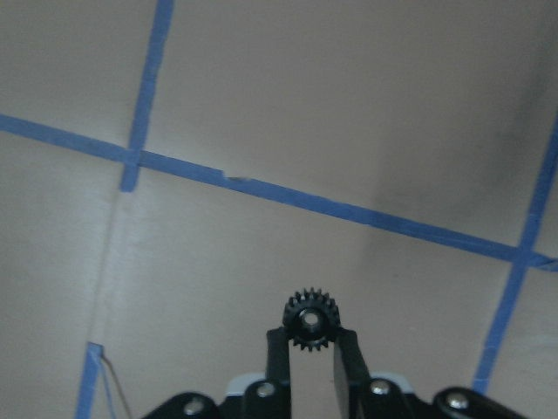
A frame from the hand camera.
The width of the small black bearing gear at (310, 316) is 0.8 inches.
